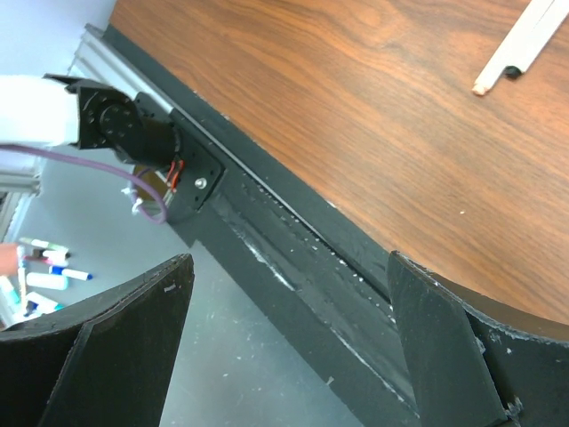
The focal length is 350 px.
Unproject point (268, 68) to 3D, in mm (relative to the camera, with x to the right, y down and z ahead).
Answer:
(-26, -176, 406)

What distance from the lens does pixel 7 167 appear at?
621 millimetres

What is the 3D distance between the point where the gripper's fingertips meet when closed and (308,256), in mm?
229

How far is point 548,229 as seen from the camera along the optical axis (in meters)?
0.276

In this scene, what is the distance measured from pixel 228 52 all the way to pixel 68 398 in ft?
1.454

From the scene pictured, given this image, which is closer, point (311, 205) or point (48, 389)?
point (48, 389)

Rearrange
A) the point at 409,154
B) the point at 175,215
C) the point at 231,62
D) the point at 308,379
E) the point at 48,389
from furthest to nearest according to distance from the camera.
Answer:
the point at 175,215 > the point at 231,62 > the point at 308,379 > the point at 409,154 > the point at 48,389

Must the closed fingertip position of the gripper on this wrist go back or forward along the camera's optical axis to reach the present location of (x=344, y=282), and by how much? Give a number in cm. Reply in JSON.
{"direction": "forward", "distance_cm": 20.8}

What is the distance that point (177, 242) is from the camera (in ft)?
1.539

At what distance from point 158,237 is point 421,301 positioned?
0.442 m

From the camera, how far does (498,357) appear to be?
68mm

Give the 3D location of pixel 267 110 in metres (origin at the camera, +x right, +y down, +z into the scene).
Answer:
(-0.028, -0.126, 0.407)

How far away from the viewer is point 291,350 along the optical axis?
15.10 inches

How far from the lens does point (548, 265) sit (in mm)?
276

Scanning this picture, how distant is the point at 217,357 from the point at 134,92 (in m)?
0.398

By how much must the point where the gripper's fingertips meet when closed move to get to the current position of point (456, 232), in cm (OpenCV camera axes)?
(14.8, -0.6, 15.9)

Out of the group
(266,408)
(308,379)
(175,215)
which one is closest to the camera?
(308,379)

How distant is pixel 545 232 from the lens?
0.277 metres

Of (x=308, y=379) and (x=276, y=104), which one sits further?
(x=276, y=104)

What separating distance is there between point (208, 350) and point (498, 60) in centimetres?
43.6

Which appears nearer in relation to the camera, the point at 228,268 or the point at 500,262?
the point at 500,262

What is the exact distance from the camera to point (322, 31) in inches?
14.66

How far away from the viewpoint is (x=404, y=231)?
13.04 inches

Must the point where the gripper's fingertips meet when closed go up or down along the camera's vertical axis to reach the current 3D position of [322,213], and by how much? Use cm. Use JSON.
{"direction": "up", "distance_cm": 2.3}

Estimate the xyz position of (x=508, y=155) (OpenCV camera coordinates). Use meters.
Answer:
(0.181, -0.053, 0.289)

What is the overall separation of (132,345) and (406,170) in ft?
0.957

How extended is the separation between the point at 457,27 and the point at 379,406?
35.9 cm
